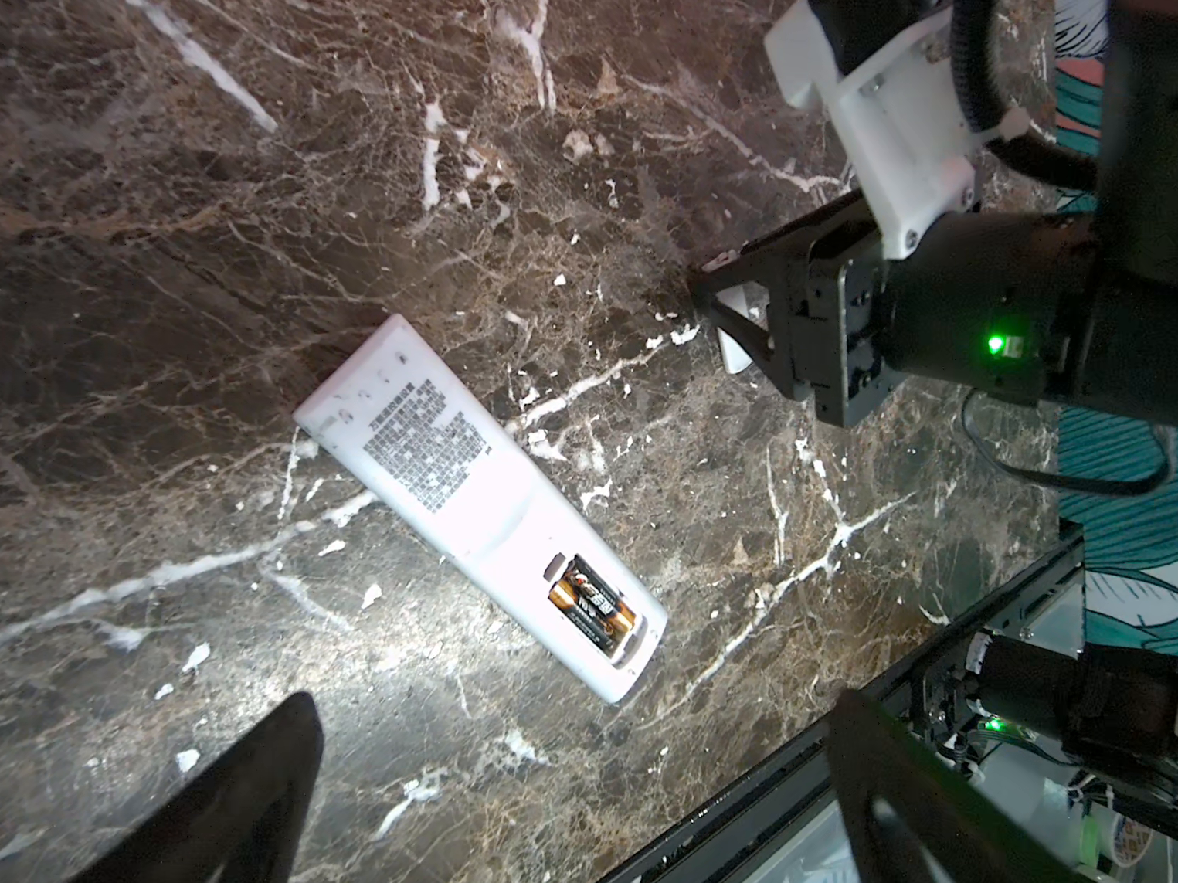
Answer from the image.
Estimate the camera's range to the remote control seen at <478, 504>. Measure in cm. Answer in JSON.
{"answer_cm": 19.8}

In the real world, how long is the remote control seen at <478, 504>? Measure in cm. Answer in JSON.
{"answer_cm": 17.6}

The remote control seen at <478, 504>: how wide? Measure in cm. Answer in JSON.
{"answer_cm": 4.7}

